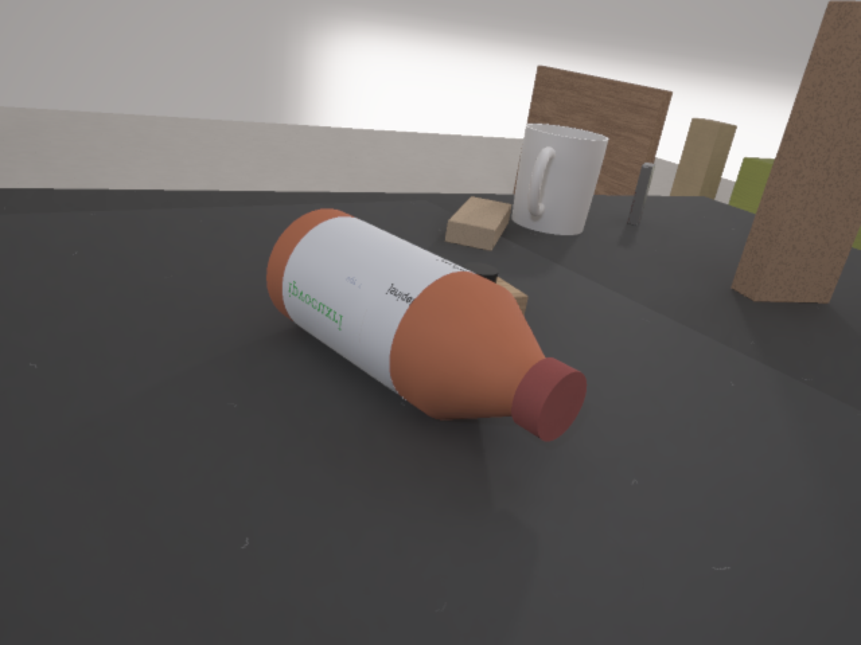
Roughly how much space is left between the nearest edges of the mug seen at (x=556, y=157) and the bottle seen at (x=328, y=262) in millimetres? 247
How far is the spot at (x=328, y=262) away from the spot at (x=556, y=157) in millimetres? 346
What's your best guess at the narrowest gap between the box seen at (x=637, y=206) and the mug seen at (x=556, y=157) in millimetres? 65
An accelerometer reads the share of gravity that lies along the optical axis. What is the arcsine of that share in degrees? 24
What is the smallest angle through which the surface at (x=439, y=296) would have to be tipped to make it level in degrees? 32
